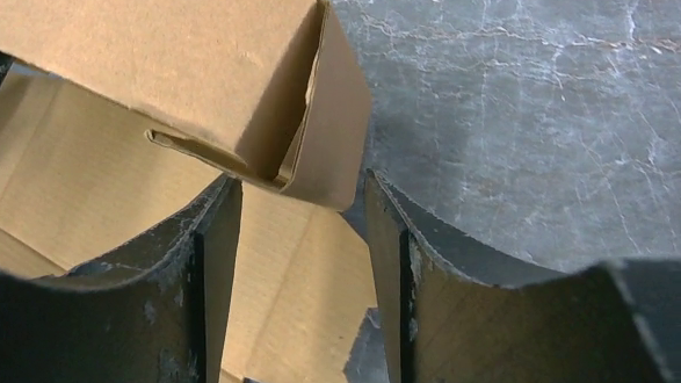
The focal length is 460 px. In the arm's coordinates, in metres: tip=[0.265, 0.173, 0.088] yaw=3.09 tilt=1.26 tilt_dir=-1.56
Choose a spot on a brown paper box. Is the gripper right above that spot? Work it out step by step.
Brown paper box: pixel (238, 62)
Going straight down, the gripper lands at: (300, 182)
Error right in the picture ≈ -0.009 m
Error up in the picture ≈ 0.023 m
Picture right, in the arm's axes = (cos(yaw), sin(yaw)) = (cos(3.09), sin(3.09)) = (-0.999, 0.052)
Picture up, in the arm's axes = (-sin(yaw), cos(yaw)) = (-0.052, -0.999)
Move = error right * picture right + error up * picture up = -0.009 * (-0.999, 0.052) + 0.023 * (-0.052, -0.999) = (0.008, -0.023) m
Target = tip + move = (0.265, 0.173) + (0.008, -0.023) = (0.273, 0.150) m
Length of the move = sqrt(0.008^2 + (-0.023)^2) = 0.024 m
Lined up (within 0.02 m)? 0.024 >= 0.02, so no
